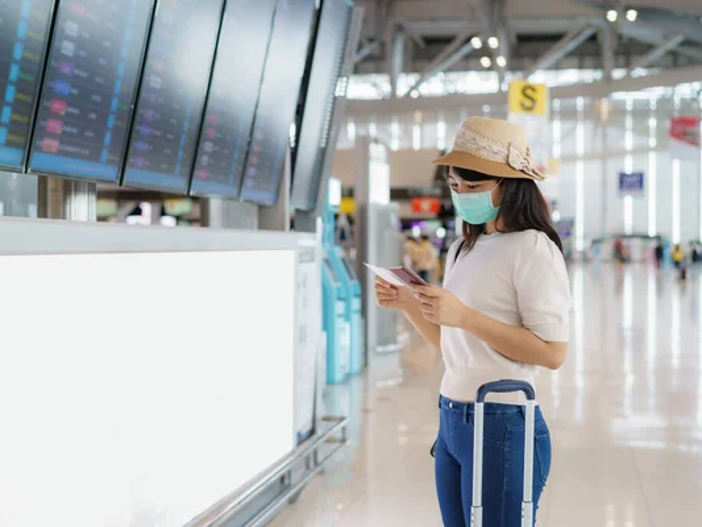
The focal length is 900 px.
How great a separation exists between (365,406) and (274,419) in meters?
3.26

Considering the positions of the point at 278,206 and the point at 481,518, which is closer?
the point at 481,518

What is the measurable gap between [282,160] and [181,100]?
1517 mm

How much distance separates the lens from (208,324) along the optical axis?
355cm

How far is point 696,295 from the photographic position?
2160 centimetres

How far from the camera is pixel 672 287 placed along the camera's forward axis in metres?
25.3

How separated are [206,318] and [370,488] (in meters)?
2.01

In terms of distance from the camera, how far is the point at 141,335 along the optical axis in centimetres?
300

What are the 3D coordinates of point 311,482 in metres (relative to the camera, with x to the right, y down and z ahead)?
(-0.23, 1.27, 5.22)

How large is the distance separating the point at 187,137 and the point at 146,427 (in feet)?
4.60

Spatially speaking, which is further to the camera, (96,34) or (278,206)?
(278,206)

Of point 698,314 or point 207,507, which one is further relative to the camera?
point 698,314

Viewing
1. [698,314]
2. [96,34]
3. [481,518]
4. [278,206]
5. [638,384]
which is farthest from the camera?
[698,314]

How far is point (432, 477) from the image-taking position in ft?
17.5

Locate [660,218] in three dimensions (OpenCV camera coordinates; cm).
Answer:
(1472, -216, 4277)

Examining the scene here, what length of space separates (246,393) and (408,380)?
16.7 feet

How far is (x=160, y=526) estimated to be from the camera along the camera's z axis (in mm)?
3156

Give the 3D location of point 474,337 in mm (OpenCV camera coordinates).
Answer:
(319, 192, 2323)

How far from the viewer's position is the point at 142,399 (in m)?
3.01

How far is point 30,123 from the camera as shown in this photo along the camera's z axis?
275 centimetres

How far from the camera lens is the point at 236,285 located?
3868mm

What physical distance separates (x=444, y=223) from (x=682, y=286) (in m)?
7.22

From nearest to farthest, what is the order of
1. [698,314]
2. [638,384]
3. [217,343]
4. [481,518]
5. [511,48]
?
[481,518], [217,343], [638,384], [698,314], [511,48]
